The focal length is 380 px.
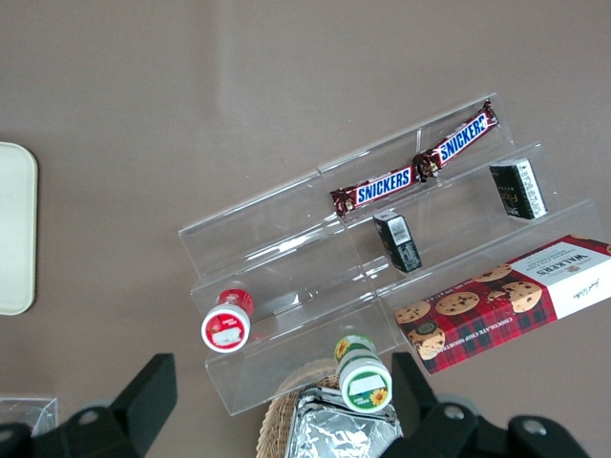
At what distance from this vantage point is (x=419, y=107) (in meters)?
0.566

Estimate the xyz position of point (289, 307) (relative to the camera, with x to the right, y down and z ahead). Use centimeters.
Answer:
(-3.4, 12.8, 59.2)

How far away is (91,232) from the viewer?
0.558m

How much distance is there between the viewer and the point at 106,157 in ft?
1.794

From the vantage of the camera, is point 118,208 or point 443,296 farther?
point 118,208

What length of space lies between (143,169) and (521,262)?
0.507 metres

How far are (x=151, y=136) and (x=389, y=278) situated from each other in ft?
1.341

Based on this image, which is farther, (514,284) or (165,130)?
(165,130)

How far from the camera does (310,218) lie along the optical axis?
57.5 centimetres

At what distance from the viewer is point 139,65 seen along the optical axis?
1.746 ft

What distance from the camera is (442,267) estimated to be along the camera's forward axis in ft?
1.413

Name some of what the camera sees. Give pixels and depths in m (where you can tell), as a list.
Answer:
- biscuit box (506, 301): 0.365 m
- stepped clear shelf (287, 247)

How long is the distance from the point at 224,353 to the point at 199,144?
0.295 m

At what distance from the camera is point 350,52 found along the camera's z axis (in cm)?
54.7

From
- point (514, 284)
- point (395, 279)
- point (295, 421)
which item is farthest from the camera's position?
point (395, 279)

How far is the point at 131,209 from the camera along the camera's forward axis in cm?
55.8

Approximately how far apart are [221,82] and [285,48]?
0.343 feet

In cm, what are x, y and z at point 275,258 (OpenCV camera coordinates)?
(-5.5, 4.9, 57.9)
